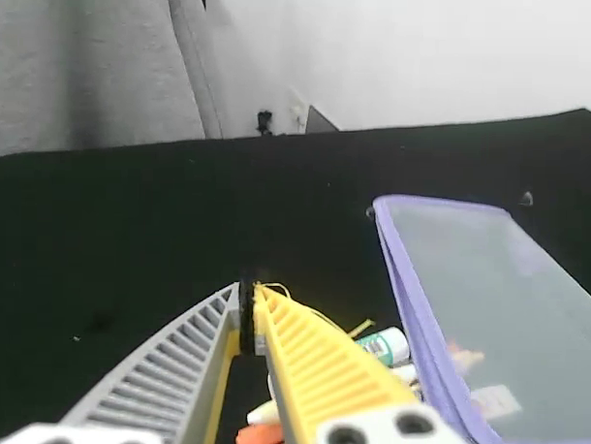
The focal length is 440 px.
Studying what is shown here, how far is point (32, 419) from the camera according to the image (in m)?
0.220

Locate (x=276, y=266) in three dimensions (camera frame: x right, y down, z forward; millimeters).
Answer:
(-14, 32, 322)

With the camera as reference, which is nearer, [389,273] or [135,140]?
[389,273]

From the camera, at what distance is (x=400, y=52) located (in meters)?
1.127

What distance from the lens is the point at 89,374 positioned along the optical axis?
0.243 m

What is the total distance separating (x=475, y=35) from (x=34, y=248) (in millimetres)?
894

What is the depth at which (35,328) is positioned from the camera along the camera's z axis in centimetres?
26.5

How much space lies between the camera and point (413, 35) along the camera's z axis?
1066mm

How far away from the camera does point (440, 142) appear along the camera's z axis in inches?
19.90

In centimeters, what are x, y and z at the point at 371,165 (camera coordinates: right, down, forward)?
(7.9, -5.9, 45.5)

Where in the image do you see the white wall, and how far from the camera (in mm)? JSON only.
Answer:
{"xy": [427, 45], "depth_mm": 1026}

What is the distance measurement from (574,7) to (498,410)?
737 millimetres

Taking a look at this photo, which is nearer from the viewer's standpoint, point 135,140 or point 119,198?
point 119,198

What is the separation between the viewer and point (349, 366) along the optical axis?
0.306 feet

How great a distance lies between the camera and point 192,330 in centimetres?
10.6

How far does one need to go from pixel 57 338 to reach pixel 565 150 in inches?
21.26

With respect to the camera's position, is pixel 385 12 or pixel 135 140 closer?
pixel 135 140

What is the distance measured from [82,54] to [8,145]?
0.127m
